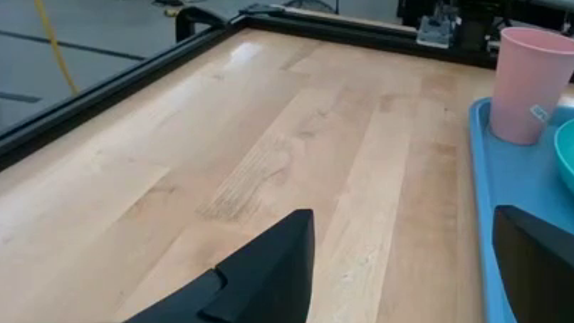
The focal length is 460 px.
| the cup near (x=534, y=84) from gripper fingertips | 0.401 metres |
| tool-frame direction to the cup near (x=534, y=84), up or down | down |
